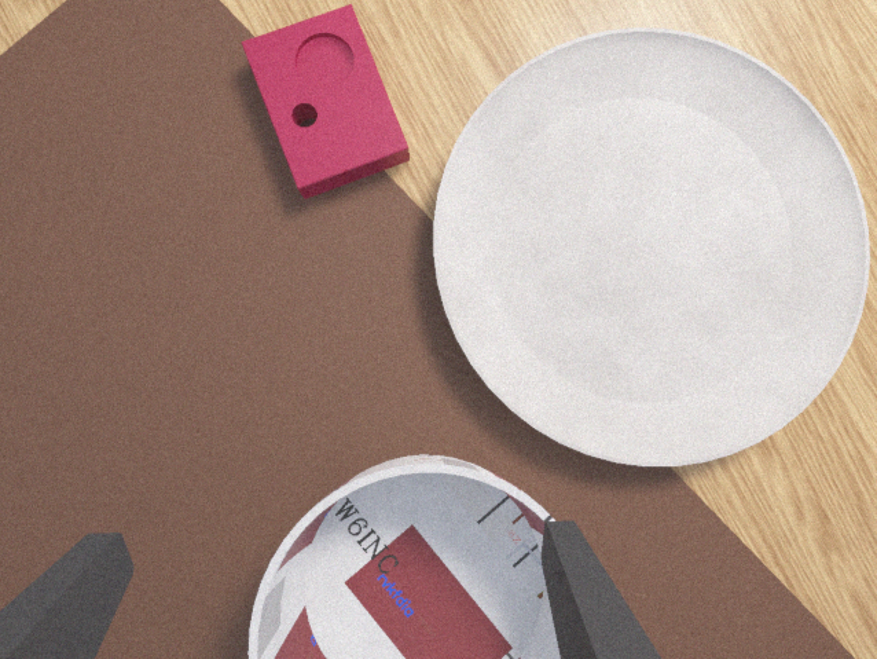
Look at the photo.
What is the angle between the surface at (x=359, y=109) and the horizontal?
roughly 0 degrees
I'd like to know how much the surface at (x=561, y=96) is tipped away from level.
roughly 22 degrees
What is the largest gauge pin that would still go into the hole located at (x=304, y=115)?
roughly 12 mm
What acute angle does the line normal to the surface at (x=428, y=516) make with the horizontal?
roughly 90 degrees
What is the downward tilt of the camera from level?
roughly 86 degrees
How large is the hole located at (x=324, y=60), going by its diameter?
roughly 28 mm
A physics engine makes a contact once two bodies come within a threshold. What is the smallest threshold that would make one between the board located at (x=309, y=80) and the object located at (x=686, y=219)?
roughly 19 mm
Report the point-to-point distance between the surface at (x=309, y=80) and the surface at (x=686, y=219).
roughly 195 mm
